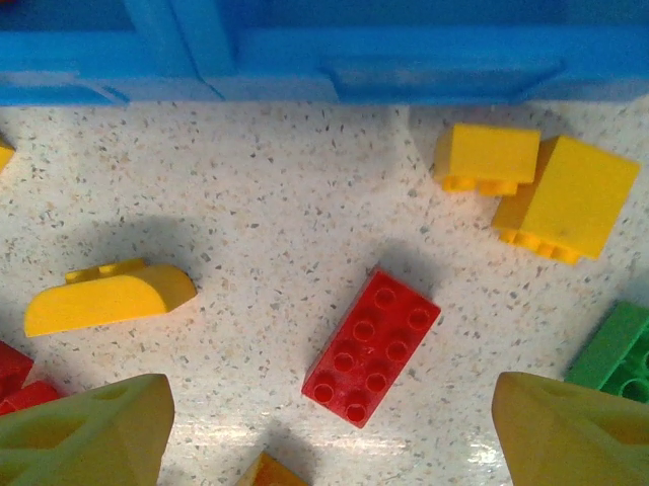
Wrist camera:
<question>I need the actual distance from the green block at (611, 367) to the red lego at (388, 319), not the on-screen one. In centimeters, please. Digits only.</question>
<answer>9.1</answer>
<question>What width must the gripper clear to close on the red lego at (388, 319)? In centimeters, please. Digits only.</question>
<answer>3.3</answer>
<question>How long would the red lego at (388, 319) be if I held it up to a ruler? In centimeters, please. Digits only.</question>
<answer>6.2</answer>
